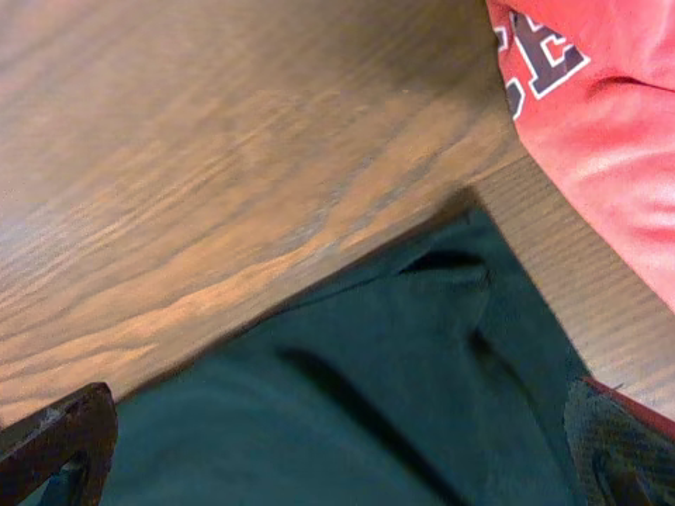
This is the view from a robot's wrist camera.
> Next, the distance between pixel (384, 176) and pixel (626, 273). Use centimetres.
12.7cm
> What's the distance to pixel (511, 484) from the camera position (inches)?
9.3in
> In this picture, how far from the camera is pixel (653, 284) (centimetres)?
21.0cm
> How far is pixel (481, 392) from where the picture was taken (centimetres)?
23.8cm
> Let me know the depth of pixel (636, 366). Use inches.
8.5in
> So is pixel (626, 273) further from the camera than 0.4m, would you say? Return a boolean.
False
